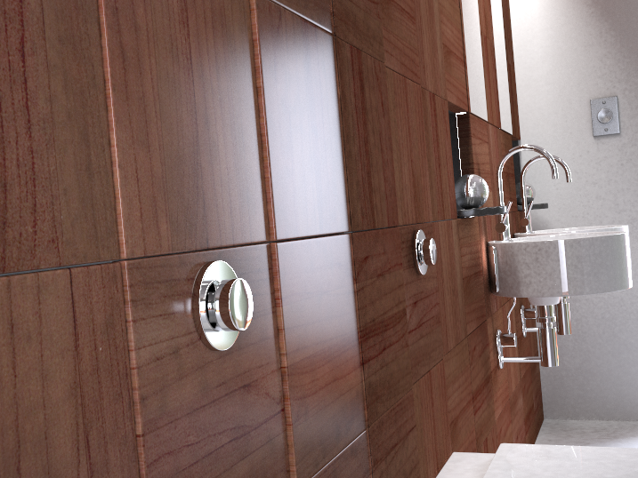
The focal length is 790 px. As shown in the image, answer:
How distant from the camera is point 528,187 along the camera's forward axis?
3.84ft

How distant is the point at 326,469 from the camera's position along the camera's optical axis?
1099 millimetres

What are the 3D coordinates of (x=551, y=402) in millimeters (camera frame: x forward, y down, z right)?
(1174, 239, 339)

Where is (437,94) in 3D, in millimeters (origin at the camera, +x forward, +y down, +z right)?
(1212, -220, 180)

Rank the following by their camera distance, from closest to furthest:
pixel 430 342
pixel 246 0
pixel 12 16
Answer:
1. pixel 12 16
2. pixel 246 0
3. pixel 430 342

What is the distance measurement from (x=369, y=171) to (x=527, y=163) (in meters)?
0.24

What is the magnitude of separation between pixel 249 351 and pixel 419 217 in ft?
1.39

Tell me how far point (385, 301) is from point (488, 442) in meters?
0.26

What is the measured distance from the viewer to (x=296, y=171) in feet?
3.54

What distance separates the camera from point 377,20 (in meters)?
1.24

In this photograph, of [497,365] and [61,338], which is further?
[497,365]

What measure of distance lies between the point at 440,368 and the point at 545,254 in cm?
24

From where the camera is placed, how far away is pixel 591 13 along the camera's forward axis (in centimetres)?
113

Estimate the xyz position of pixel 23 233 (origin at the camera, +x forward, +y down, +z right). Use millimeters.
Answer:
(590, -4, -225)

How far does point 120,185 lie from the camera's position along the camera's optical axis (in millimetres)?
705

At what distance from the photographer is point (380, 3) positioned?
1237mm

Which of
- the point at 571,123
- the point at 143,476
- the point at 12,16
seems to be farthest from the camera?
the point at 571,123

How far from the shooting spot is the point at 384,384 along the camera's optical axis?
4.15ft

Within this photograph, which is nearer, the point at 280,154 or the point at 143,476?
the point at 143,476

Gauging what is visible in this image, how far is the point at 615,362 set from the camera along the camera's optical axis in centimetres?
114

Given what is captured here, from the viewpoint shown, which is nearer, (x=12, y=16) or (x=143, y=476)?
(x=12, y=16)

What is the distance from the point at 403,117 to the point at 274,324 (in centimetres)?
43

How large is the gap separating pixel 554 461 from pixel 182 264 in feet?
2.25
